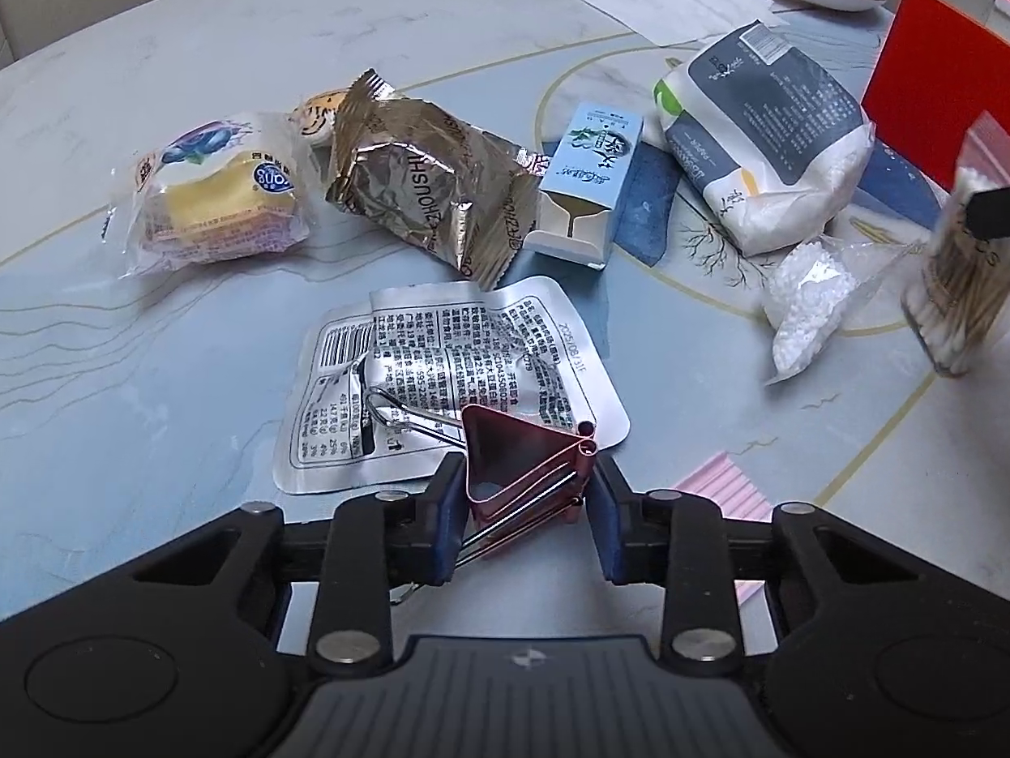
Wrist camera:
Is a gripper opening of 0.81 inches wide enough to fit around the light blue carton located at (584, 182)? Write 1 for yes and 0 for no.
0
Work out the camera-relative left/right, up/down and forward/back move that takes the gold wrapper located at (454, 190) to the spot where the light blue carton located at (584, 182) is. (Unit: inches)
right by 1.9 inches / up by 0.2 inches / forward by 0.5 inches
